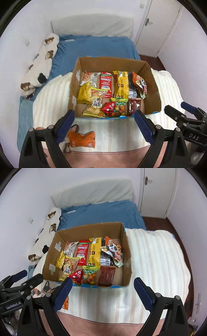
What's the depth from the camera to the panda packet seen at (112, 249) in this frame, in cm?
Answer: 32.2 centimetres
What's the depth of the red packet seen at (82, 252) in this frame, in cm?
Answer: 40.9 centimetres
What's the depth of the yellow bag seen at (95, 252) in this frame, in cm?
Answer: 36.8 centimetres
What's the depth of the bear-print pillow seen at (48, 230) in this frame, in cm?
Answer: 104.8 centimetres
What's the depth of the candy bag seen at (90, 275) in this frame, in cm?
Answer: 33.7 centimetres
